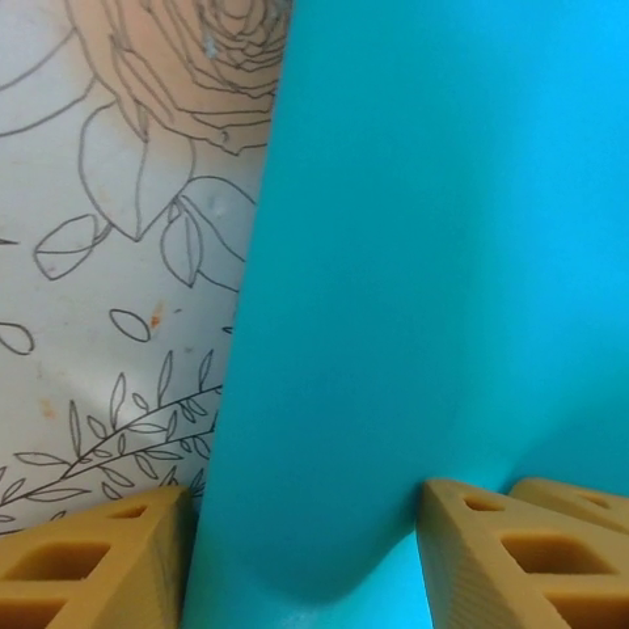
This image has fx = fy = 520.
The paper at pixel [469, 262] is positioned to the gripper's right.
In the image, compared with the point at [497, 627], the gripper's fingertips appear higher.
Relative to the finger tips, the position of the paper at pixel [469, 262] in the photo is higher.
